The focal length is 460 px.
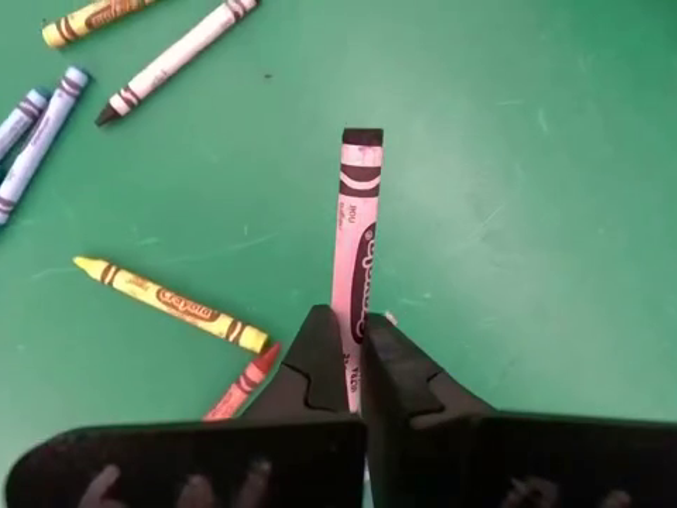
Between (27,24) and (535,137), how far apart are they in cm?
23.4

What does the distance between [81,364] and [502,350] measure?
0.185 metres

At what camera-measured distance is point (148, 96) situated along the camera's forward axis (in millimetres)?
200

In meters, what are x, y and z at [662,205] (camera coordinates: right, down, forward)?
(0.133, -0.020, 0.197)

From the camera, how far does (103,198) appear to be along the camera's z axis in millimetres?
199

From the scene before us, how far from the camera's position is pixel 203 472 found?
36 millimetres

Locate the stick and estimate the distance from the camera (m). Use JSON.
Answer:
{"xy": [347, 313], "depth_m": 0.100}

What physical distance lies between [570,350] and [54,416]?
228 mm

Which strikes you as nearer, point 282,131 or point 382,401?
point 382,401

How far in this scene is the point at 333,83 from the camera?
19.8 cm

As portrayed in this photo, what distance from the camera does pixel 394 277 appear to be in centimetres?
19.8

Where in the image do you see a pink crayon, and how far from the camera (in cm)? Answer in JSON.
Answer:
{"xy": [354, 212], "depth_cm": 9.6}

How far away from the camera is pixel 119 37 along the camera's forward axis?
0.200 meters

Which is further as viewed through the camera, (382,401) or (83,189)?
(83,189)

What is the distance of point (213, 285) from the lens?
19.7 cm

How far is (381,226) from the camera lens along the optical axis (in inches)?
7.76

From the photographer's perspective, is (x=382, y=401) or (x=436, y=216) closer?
(x=382, y=401)

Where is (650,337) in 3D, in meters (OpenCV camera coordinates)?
(0.129, 0.035, 0.198)

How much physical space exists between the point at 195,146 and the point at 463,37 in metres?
0.124
